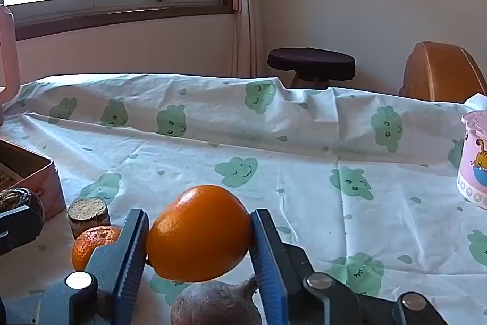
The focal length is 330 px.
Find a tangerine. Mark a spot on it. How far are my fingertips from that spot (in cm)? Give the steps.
Where the fingertips would meet: at (198, 223), depth ≈ 12.9 cm
Tangerine: at (199, 238), depth ≈ 10.2 cm
Forward = object depth - fingertip depth = 10.2 - 12.9 = -2.7 cm
Right of the fingertips ≈ 0.0 cm
Down from the fingertips ≈ -0.2 cm
Distance = sqrt(forward^2 + right^2 + down^2) = sqrt((-2.7)^2 + 0.0^2 + (-0.2)^2) = 2.7 cm
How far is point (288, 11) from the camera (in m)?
2.383
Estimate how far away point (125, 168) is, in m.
0.358
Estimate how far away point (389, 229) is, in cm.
24.0
